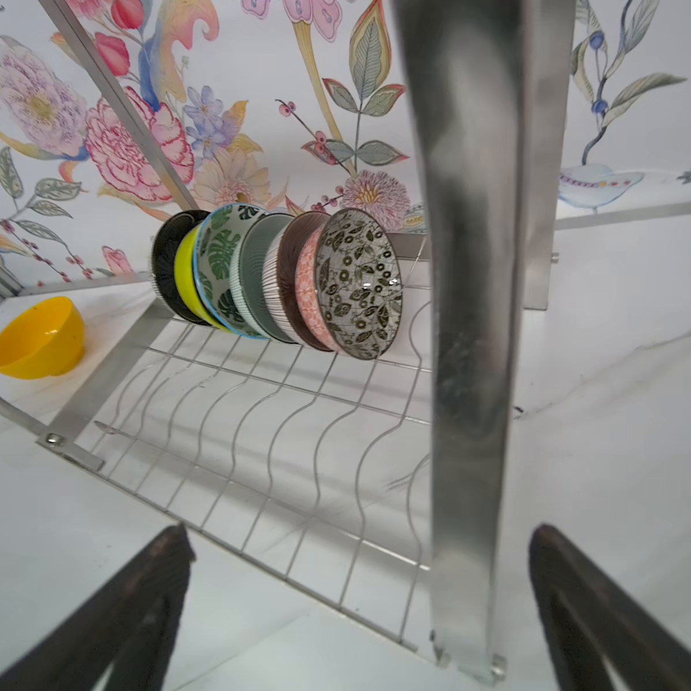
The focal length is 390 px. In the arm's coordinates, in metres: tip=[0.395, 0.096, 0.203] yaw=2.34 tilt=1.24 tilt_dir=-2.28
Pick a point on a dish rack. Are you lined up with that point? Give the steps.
Dish rack: at (283, 444)
Where the gripper would land if lowered vertically: (437, 650)
Offset right in the image ~ -0.115 m
Offset up in the image ~ 0.140 m
Image right, in the arm's axes = (cos(yaw), sin(yaw)) = (cos(2.34), sin(2.34)) = (-0.696, 0.718)
Image up, in the arm's axes = (-sin(yaw), cos(yaw)) = (-0.718, -0.696)
Move = offset right * image right + offset up * image up = -0.115 * (-0.696, 0.718) + 0.140 * (-0.718, -0.696) = (-0.020, -0.180) m
Goal = tip + move = (0.395, 0.096) + (-0.020, -0.180) = (0.375, -0.084) m
Length of the move = sqrt((-0.020)**2 + (-0.180)**2) = 0.181 m
Lined up (within 0.02 m)? 0.181 >= 0.02, so no
